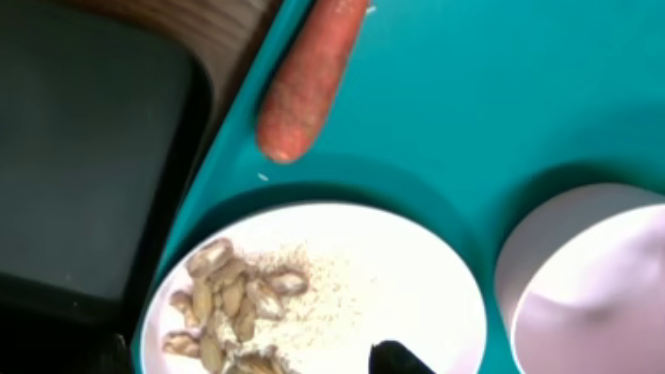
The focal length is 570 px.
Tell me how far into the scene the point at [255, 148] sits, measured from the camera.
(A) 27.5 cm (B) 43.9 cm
A
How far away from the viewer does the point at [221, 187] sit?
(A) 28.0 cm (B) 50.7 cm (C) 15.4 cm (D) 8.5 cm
A
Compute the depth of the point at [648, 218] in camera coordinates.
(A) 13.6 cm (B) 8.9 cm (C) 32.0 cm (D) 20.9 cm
C
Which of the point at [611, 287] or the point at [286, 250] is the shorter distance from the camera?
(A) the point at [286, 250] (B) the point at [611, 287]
A
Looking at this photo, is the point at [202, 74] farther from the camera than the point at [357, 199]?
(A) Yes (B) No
B
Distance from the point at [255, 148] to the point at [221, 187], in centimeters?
2.6 cm
